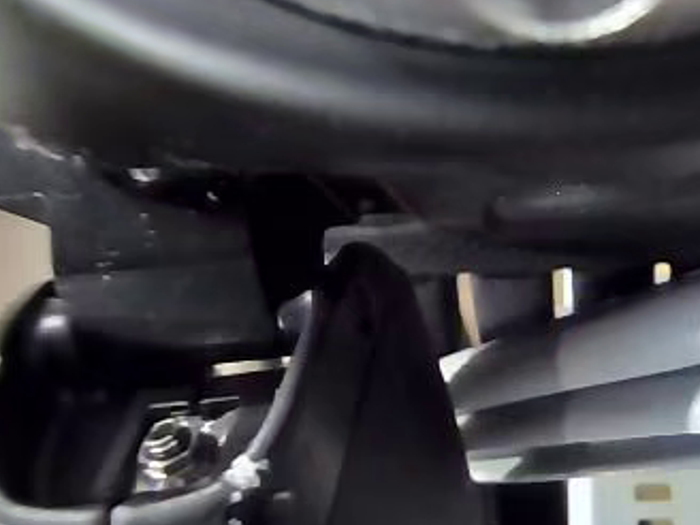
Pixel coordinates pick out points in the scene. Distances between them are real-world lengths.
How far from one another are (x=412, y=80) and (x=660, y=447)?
0.174 ft

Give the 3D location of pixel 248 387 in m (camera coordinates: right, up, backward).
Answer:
(-0.010, -0.013, -0.069)

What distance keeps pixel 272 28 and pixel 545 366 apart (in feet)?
0.168

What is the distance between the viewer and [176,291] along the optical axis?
7.0 centimetres

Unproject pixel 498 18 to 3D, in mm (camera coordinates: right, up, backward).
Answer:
(11, 18, -49)

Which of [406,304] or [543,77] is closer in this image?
[543,77]

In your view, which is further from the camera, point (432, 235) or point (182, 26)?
point (432, 235)

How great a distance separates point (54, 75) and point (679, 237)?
0.058 meters

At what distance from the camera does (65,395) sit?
74mm

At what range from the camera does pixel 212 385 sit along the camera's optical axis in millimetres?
71

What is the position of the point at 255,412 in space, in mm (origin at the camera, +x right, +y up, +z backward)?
(-9, -15, -65)

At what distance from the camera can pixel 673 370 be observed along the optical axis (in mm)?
67

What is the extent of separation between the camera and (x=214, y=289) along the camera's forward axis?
69mm

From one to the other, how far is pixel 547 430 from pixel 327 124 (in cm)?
5.1

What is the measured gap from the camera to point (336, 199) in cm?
7.2

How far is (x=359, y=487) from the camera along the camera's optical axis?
62mm

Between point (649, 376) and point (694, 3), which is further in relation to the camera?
point (649, 376)

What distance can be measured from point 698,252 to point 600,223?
0.014 metres

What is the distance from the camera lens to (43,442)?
71 mm

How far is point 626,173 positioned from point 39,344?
0.061 meters

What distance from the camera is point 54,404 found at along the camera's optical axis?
7.3 cm
